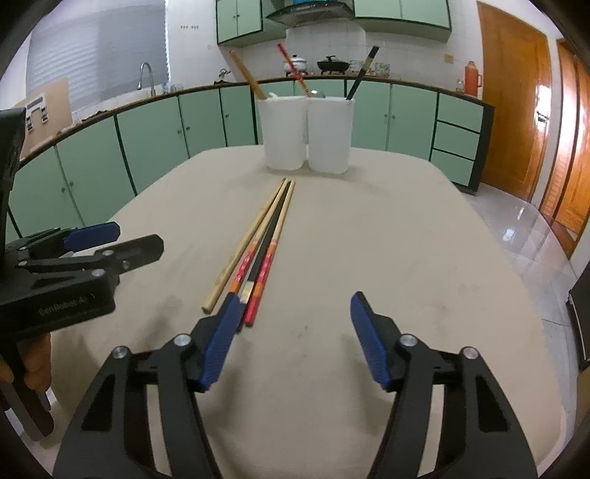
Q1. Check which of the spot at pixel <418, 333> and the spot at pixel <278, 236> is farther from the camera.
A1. spot at pixel <278, 236>

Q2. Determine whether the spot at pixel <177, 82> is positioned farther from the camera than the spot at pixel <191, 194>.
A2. yes

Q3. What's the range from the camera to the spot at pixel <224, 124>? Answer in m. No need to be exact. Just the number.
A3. 1.69

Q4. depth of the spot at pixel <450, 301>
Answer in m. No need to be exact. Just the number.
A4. 0.15

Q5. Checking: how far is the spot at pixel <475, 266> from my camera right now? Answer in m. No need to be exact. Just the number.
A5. 0.18

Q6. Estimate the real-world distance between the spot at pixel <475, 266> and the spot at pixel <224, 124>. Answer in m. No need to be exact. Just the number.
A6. 2.00

